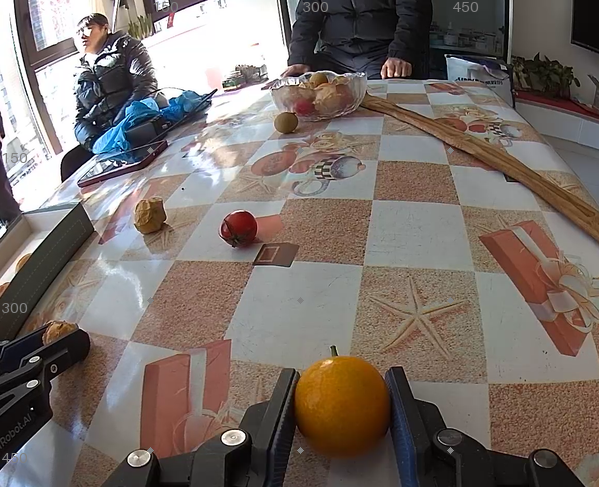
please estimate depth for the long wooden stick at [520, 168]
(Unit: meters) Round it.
0.21 m

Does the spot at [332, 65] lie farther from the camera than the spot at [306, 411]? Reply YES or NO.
YES

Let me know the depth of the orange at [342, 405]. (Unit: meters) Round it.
0.09 m

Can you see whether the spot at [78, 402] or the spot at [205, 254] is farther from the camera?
The spot at [205, 254]

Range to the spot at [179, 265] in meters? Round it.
0.20 m

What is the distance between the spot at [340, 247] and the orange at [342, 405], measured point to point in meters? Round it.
0.11 m

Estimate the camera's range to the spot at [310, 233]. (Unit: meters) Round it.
0.20 m

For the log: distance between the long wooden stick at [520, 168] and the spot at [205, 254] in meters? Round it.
0.25 m

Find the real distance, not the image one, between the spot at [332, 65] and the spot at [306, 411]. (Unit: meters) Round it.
1.28 m

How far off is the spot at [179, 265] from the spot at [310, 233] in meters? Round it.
0.09 m

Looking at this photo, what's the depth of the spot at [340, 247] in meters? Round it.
0.19 m

